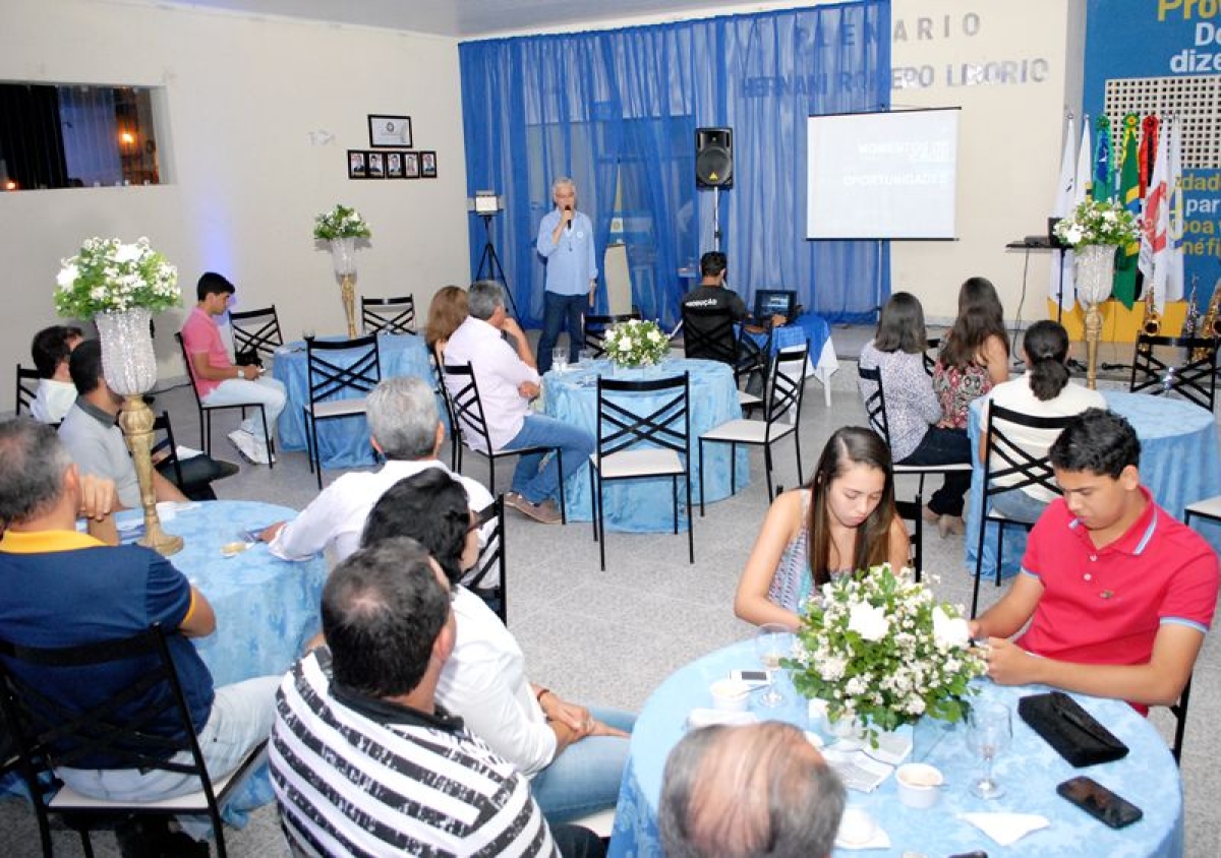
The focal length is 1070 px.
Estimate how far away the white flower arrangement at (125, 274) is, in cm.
323.6
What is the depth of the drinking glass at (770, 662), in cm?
243.8
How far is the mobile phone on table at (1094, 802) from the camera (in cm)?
184.3
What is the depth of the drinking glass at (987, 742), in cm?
195.1
